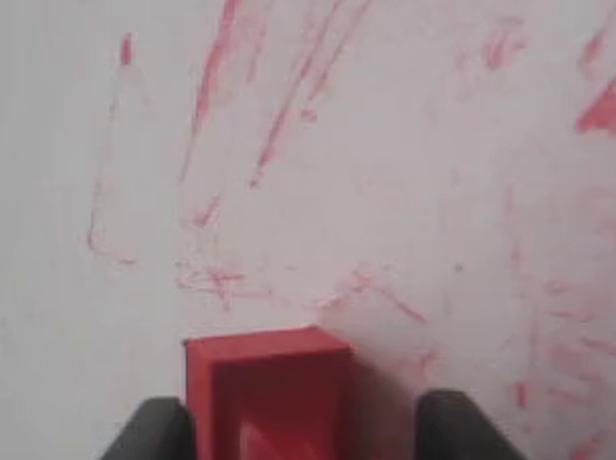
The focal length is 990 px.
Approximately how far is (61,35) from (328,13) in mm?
67

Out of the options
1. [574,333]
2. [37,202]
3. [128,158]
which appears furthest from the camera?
[37,202]

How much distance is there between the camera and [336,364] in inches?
5.40

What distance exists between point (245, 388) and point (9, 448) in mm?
104

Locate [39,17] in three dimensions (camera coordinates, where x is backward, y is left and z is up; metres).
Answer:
(-0.198, 0.054, 0.043)

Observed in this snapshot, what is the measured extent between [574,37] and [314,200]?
4.7cm

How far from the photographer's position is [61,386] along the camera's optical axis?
0.20 metres

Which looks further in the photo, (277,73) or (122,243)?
(122,243)

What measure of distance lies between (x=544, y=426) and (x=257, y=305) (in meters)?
0.05

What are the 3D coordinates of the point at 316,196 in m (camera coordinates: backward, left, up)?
(-0.153, -0.001, 0.005)

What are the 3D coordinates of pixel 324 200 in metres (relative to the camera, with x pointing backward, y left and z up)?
(-0.152, -0.002, 0.004)

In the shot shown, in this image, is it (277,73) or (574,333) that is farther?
(277,73)

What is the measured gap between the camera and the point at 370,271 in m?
0.15

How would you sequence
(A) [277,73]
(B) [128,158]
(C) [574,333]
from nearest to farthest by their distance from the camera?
(C) [574,333] < (A) [277,73] < (B) [128,158]

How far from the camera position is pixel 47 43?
0.20 m

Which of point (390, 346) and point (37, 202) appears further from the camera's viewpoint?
point (37, 202)

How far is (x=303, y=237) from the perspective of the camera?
6.10 inches

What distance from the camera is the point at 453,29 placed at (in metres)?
0.14

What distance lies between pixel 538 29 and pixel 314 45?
3.7 centimetres

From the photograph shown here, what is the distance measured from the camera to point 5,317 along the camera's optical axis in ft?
0.70

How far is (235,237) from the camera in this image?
16.5 cm

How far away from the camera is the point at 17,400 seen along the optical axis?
0.21 m
